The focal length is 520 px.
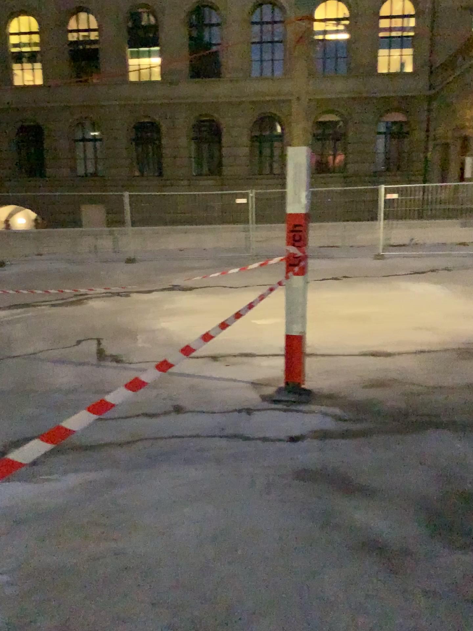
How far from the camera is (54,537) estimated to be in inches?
103

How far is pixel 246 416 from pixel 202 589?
1.85 m

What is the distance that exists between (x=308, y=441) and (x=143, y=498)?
1.20 metres

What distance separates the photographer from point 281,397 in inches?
170

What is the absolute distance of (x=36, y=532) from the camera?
2654mm

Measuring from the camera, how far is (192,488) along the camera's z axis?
2998mm

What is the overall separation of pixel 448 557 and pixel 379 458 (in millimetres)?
936

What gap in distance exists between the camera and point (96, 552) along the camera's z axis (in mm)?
2475

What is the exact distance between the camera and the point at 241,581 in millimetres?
2232

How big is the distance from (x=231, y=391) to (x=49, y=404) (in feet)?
5.00

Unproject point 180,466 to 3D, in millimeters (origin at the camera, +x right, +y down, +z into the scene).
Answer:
(-347, 981, 3266)

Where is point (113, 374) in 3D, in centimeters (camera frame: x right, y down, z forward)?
(-114, 62, 490)

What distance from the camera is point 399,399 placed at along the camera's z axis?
4207 millimetres

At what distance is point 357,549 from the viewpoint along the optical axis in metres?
2.41

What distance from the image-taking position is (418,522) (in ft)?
8.48

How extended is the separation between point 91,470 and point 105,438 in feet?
1.38

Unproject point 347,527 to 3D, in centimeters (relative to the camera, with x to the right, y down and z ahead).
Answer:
(55, 108, 257)
